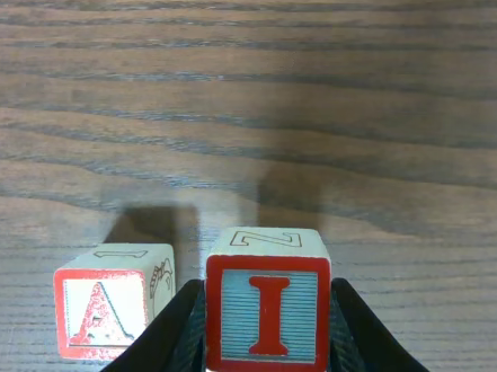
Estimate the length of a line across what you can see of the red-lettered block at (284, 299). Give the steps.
Physical span ≈ 2.8 cm
Opposite edges: (206, 299), (329, 299)
Apparent span = 329 − 206 = 123 px
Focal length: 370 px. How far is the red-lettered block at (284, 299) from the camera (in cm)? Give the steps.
Distance from the camera = focal length × physical span / apparent span = 370 × 2.8 / 123 = 8.4 cm
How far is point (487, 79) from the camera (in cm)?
13.1
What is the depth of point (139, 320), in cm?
11.4
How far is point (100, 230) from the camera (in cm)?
14.3
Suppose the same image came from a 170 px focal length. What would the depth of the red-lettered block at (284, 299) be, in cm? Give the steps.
Distance from the camera = focal length × physical span / apparent span = 170 × 2.8 / 123 = 3.9 cm
